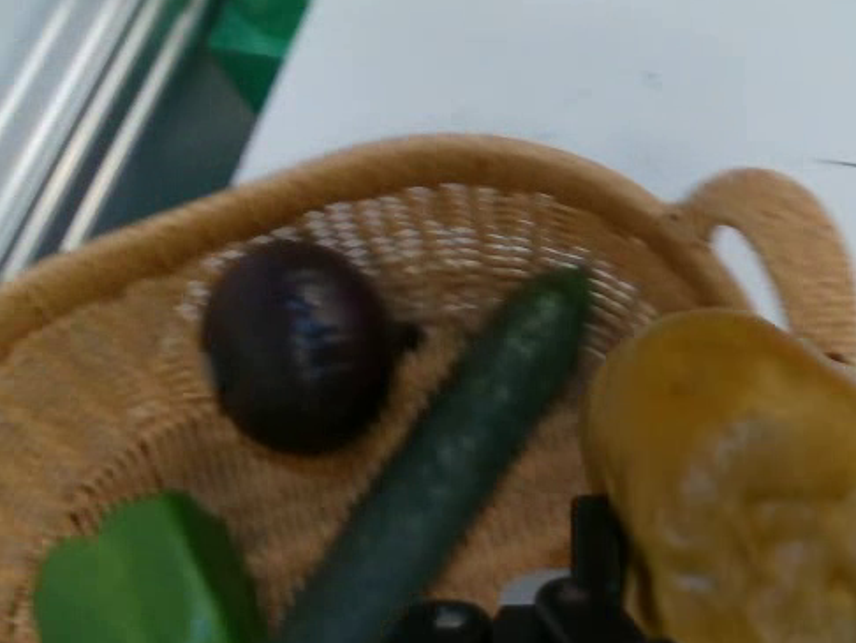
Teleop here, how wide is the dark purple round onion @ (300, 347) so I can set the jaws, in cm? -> Around 7.5 centimetres across.
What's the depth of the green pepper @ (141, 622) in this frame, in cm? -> Roughly 35.6 centimetres from the viewpoint.
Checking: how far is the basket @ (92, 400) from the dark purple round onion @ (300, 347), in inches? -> They're about 4.4 inches apart.
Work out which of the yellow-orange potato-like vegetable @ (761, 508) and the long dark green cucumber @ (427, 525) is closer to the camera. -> The yellow-orange potato-like vegetable is closest.
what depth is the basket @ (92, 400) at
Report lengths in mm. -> 432 millimetres.
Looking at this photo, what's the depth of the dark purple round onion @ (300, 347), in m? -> Maybe 0.377 metres.
